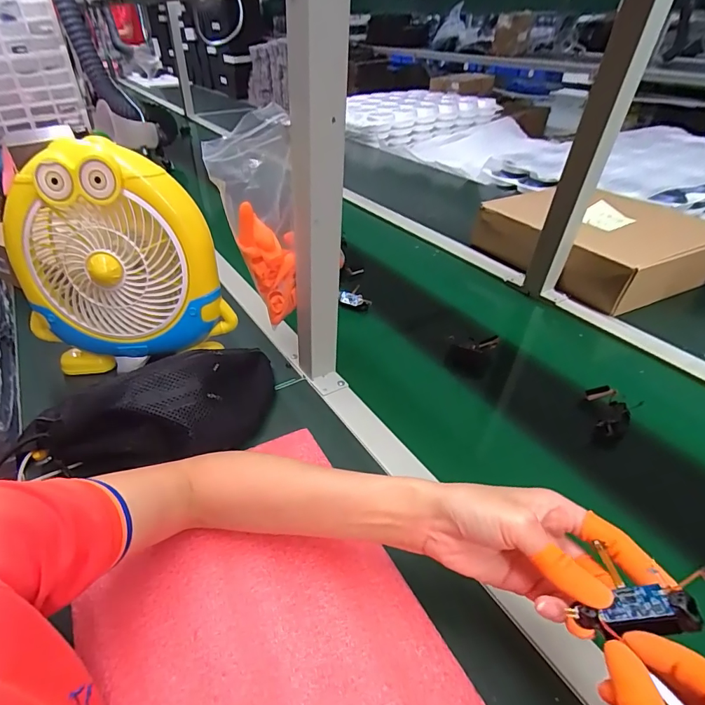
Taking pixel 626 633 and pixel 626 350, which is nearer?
pixel 626 633

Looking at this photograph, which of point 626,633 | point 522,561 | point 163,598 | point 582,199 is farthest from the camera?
point 582,199

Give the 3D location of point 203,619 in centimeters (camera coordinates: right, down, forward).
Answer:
(-12.0, 21.6, 30.6)

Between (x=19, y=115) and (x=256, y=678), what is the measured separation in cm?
225.1

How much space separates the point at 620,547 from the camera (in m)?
0.26

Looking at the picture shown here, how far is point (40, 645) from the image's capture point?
175mm

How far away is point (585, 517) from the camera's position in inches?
10.88

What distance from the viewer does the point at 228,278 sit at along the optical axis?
0.84 metres

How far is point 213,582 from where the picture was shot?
33.1cm

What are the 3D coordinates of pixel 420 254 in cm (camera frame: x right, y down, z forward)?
(13.2, -19.6, 93.1)

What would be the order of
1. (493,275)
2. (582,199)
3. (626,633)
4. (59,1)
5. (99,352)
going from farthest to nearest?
1. (59,1)
2. (493,275)
3. (582,199)
4. (99,352)
5. (626,633)

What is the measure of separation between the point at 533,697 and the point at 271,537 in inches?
9.07

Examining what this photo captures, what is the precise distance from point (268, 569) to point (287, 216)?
37.3 centimetres

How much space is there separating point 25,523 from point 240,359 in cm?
33.5

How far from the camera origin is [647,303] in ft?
2.49

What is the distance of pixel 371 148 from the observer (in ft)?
5.47

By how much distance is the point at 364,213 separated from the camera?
3.556 feet

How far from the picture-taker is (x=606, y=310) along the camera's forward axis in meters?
0.73

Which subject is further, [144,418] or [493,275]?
[493,275]

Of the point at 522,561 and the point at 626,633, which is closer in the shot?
the point at 626,633

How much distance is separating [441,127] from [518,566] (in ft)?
6.14

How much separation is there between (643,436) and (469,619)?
1.015 feet

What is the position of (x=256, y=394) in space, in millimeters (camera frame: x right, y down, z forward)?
(-125, 56, 522)
